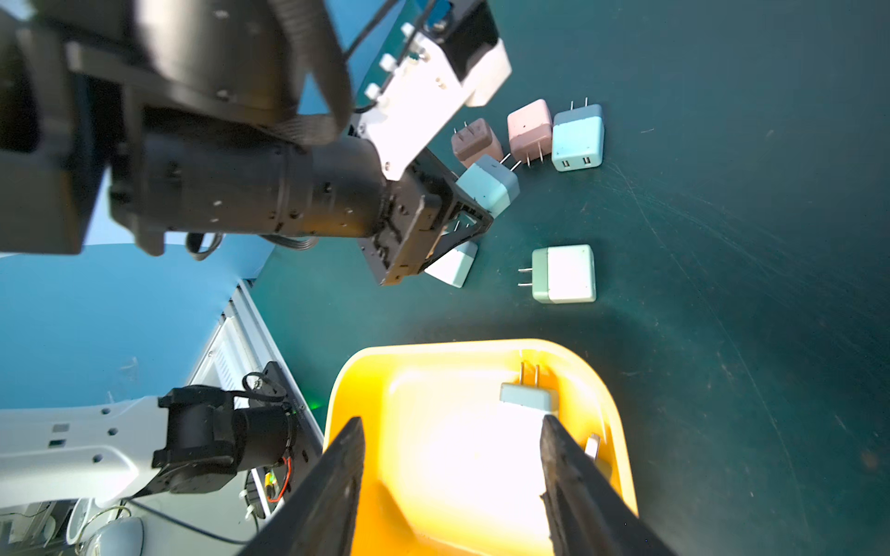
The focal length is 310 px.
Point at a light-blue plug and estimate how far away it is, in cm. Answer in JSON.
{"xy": [579, 132], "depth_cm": 27.7}
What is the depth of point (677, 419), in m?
0.209
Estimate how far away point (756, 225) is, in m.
0.215
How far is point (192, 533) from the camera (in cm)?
46.1
